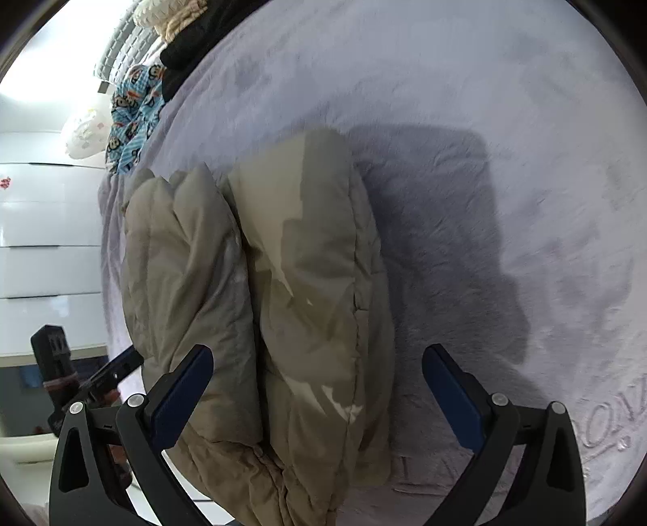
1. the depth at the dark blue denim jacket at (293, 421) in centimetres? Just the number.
no dark blue denim jacket visible
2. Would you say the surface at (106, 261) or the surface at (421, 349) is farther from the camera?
surface at (106, 261)
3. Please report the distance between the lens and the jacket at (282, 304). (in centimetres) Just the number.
11.6
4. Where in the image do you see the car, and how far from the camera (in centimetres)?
not in the image
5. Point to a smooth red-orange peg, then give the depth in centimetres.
not found
